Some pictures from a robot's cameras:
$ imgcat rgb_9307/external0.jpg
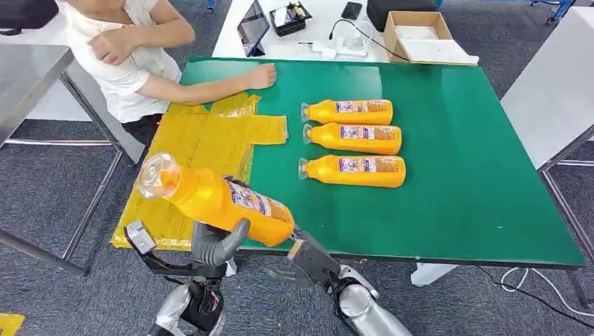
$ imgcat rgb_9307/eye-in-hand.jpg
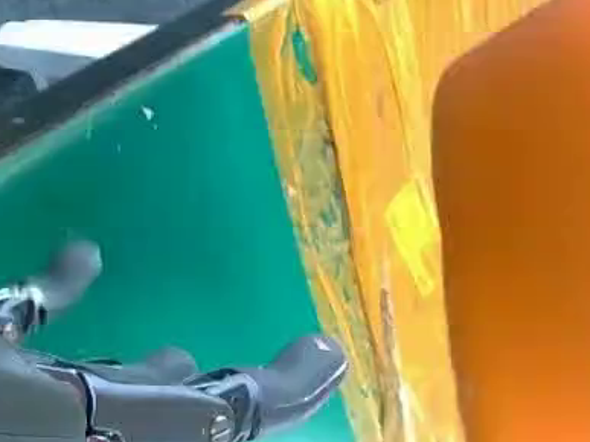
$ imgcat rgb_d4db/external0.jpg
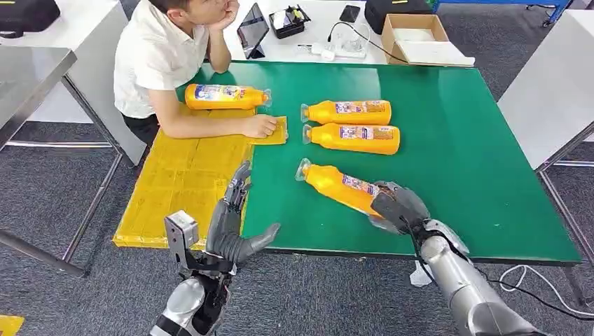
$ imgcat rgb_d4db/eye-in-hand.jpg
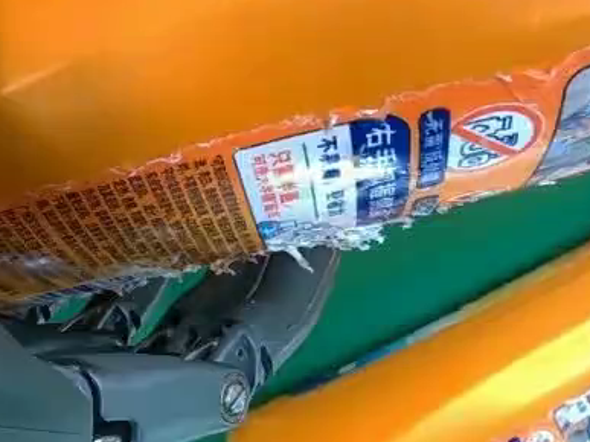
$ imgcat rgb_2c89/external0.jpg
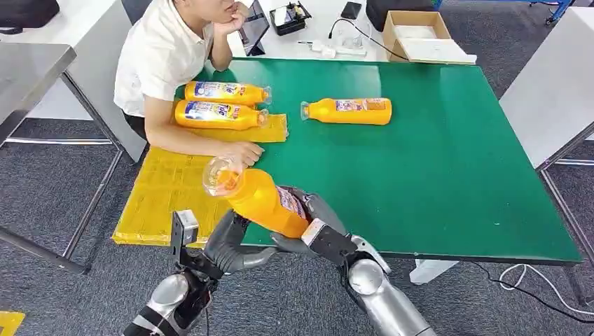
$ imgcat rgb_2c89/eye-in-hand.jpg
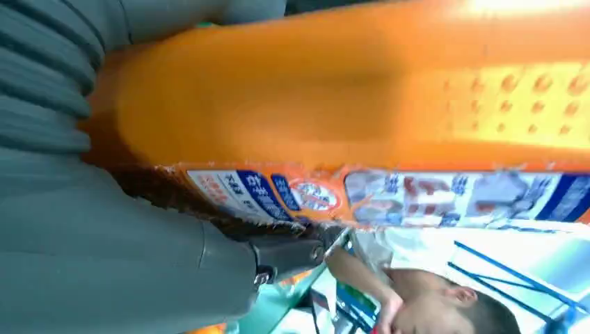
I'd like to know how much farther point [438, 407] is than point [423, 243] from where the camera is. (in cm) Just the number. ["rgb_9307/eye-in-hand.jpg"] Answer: 8.0
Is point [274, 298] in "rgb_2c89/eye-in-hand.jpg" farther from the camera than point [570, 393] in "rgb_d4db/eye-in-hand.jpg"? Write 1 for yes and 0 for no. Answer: 1
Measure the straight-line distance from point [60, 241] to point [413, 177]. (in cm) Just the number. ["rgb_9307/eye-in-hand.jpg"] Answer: 20.6
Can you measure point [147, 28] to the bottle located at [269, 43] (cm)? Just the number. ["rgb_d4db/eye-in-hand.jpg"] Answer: 1.7
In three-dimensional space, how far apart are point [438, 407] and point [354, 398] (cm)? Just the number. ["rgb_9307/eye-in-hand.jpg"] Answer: 10.6
